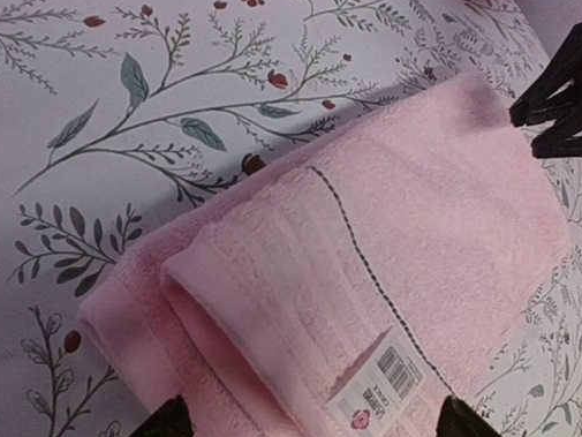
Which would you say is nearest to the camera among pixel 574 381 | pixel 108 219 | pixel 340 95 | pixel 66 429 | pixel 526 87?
pixel 66 429

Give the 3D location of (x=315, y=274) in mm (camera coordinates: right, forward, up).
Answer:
(9, 143, -21)

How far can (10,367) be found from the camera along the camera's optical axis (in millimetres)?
105

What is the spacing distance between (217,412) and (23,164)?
0.379 ft

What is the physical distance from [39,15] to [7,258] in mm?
112

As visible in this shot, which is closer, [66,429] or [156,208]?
[66,429]

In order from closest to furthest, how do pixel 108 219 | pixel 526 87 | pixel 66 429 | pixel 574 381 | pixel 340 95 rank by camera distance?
pixel 66 429, pixel 108 219, pixel 340 95, pixel 574 381, pixel 526 87

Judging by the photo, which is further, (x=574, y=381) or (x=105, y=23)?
(x=574, y=381)

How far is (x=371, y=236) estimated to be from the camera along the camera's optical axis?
0.165 metres

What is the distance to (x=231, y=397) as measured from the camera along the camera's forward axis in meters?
0.126

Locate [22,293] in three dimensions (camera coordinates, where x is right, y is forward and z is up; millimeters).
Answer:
(-94, 114, -26)

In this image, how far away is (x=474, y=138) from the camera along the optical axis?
23.7 centimetres

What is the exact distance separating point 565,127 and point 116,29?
239 mm

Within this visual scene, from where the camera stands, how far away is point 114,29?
15.7 centimetres

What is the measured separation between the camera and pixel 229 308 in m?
0.117

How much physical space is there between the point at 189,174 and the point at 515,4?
57.8cm

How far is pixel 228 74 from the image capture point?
0.180 meters

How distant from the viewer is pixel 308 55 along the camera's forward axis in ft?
0.688

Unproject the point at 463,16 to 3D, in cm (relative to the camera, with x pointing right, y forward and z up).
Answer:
(17.3, 33.8, 20.7)

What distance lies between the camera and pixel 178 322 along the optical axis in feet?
0.399

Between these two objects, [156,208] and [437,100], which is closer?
[156,208]

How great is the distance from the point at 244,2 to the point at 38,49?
0.377ft

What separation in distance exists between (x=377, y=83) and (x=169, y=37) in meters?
0.128
